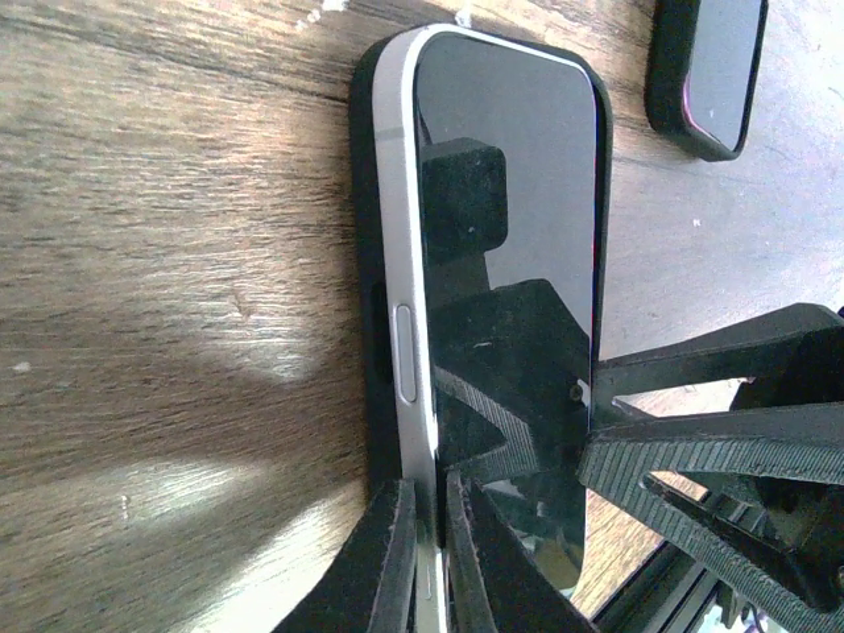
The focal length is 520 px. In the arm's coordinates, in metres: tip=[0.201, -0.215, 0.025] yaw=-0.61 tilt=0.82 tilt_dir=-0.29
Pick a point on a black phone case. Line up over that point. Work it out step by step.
Black phone case: at (669, 98)
Spot straight below the gripper: (430, 509)
Error right in the image ≈ 0.117 m
Error up in the image ≈ 0.089 m
Image right, in the arm's axes = (cos(yaw), sin(yaw)) = (cos(-0.61), sin(-0.61)) = (0.820, -0.573)
Image up, in the arm's axes = (-sin(yaw), cos(yaw)) = (0.573, 0.820)
Move = error right · image right + error up · image up = 0.117 · (0.820, -0.573) + 0.089 · (0.573, 0.820) = (0.147, 0.006) m
New position = tip + move = (0.201, -0.215) + (0.147, 0.006) = (0.348, -0.209) m
Distance to move = √(0.147² + 0.006²) = 0.147 m
Already lined up (within 0.02 m)? 0.147 ≥ 0.02, so no
